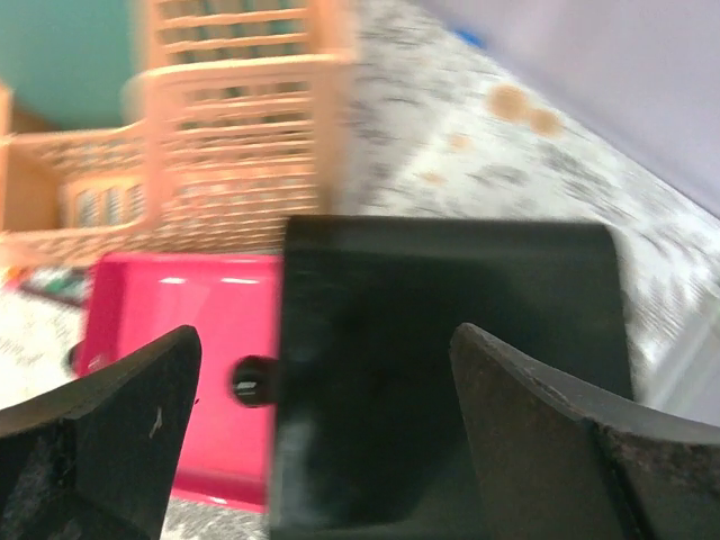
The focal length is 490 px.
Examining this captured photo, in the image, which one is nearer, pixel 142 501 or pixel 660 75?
pixel 142 501

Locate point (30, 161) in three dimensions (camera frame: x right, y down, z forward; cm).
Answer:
(-28.1, -9.3, 39.6)

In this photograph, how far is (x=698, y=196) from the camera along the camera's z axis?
19.55 inches

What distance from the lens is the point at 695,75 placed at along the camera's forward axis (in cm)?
40.1

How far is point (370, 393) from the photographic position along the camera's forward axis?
0.809ft

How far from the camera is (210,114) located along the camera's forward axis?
21.1 centimetres

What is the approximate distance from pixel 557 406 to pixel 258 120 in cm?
18.8

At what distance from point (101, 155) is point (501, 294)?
1.147 ft

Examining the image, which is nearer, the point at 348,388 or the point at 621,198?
the point at 348,388

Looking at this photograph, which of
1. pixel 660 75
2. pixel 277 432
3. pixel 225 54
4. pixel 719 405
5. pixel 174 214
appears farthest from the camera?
pixel 719 405

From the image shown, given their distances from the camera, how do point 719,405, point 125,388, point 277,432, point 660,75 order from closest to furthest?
point 125,388, point 277,432, point 660,75, point 719,405

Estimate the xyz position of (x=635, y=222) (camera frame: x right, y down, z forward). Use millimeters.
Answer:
(260, -45, 478)

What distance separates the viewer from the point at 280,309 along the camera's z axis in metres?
0.254

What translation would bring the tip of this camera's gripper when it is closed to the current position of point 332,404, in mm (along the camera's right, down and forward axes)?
(-3, 48, 96)

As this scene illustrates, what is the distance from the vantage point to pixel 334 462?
0.781 feet

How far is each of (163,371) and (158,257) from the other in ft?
0.904

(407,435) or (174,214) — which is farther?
(174,214)

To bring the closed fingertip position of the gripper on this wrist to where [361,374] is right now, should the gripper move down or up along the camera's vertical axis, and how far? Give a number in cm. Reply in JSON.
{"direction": "down", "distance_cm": 3.3}

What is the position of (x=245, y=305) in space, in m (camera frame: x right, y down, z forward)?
(-0.090, 0.028, 0.376)

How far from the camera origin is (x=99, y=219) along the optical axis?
43.7 centimetres

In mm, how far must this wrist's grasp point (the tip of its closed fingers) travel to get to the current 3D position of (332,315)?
106

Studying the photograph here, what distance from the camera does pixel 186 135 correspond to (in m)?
0.228

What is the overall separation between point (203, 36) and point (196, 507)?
0.360 meters

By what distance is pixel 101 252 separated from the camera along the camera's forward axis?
39.8 centimetres

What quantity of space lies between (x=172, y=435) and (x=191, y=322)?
0.913ft

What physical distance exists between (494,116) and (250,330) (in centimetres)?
31.8

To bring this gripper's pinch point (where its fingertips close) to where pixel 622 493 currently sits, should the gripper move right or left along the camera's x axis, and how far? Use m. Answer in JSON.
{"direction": "right", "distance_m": 0.045}
